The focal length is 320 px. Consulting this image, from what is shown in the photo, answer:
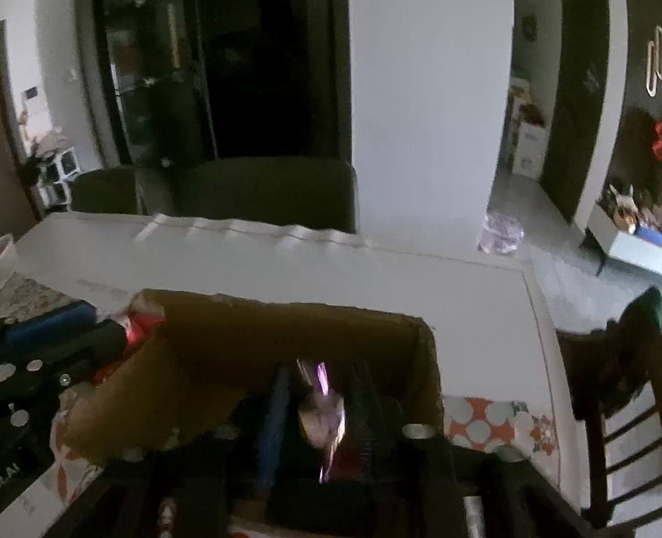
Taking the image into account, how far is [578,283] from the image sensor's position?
1537 millimetres

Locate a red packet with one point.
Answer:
(142, 323)

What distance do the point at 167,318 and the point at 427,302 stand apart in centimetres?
33.2

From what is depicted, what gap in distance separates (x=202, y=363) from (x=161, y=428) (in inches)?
3.14

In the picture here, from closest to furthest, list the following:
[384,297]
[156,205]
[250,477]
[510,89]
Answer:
[250,477], [384,297], [156,205], [510,89]

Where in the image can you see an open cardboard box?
(265, 329)

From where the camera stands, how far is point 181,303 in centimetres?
22.9

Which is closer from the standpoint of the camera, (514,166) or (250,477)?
(250,477)

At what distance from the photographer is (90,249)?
57.2 centimetres

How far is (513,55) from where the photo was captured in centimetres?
267.4

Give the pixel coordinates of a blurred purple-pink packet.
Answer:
[323,421]

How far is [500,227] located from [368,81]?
1011 mm

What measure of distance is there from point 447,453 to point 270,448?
4.7cm

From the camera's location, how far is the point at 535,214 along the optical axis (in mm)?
2204

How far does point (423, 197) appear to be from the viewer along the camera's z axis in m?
1.277

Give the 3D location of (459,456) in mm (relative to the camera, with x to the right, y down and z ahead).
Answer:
(35, 50, 69)

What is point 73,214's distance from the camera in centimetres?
75.1

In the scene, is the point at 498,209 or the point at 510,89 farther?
the point at 510,89

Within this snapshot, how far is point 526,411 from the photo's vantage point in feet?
0.930

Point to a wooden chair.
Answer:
[633,421]

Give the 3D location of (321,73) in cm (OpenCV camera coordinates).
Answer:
(-3.2, -83.3, 115.6)
